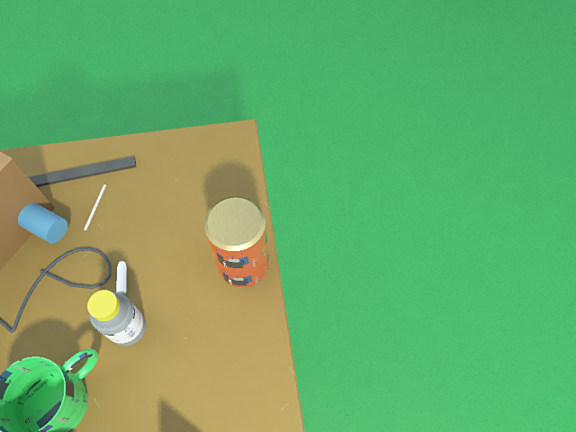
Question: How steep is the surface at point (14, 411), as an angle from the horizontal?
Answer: 88 deg

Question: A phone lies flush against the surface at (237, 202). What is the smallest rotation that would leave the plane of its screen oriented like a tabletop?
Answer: 2 deg

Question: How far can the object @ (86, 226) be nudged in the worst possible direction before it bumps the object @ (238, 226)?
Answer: 7.2 inches

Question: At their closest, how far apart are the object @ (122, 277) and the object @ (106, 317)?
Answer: 0.4 inches

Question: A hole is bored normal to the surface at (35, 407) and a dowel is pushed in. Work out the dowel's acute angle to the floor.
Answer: 90 deg

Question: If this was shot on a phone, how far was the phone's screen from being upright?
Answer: 63 deg

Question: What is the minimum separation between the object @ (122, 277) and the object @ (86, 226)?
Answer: 2.8 inches

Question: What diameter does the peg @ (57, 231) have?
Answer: 1.3 inches

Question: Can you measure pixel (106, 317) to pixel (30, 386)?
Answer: 5.7 inches

